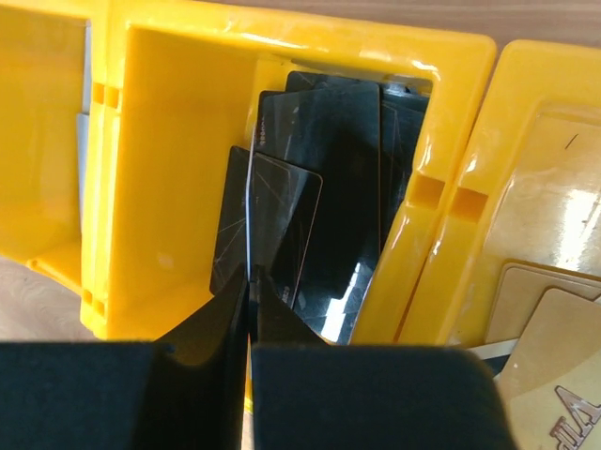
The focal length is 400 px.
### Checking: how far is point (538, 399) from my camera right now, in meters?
0.163 meters

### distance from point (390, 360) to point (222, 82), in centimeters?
16.2 centimeters

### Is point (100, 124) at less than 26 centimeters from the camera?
Yep

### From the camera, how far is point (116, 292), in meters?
0.166 meters

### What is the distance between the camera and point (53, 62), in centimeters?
22.0 centimeters

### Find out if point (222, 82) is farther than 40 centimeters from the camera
Nope

